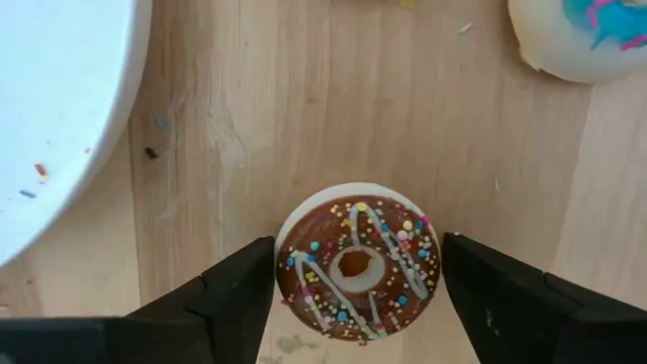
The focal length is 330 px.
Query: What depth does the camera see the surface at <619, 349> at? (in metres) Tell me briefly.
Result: The depth of the surface at <619, 349> is 0.05 metres.
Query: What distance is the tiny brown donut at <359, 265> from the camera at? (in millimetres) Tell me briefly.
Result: The range from the camera to the tiny brown donut at <359, 265> is 99 millimetres.
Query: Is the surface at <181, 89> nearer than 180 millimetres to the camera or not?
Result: yes
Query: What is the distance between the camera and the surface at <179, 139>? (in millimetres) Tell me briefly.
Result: Looking through the camera, the surface at <179, 139> is about 105 millimetres away.
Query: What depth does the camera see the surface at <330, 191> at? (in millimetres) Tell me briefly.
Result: In this image, the depth of the surface at <330, 191> is roughly 98 millimetres.
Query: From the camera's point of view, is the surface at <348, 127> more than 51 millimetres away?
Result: yes
